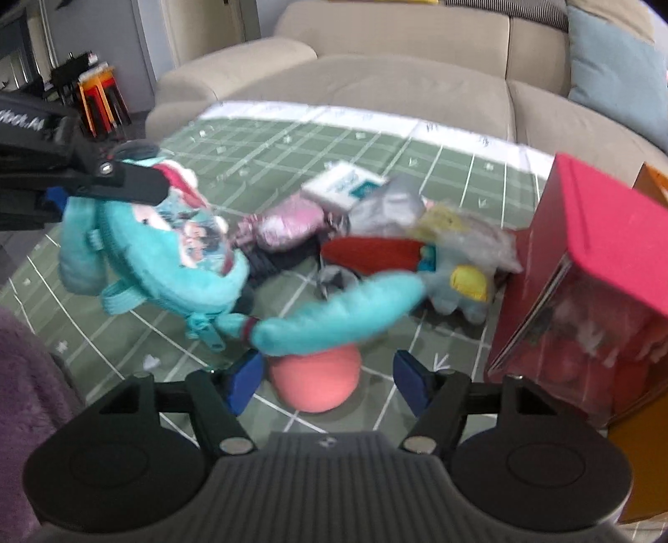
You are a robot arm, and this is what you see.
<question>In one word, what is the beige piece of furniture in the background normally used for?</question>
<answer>Sitting</answer>
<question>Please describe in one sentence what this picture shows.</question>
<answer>A gripper's two blue-tipped fingers reach towards assorted items on a green and white checked cloth, with another dark gripper on the left, a pinkish-red box on the right and a beige sofa behind.</answer>
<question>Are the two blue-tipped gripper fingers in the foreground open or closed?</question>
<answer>They are open.</answer>
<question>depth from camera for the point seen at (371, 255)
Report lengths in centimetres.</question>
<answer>22.2</answer>
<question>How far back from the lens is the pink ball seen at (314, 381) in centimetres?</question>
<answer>15.6</answer>
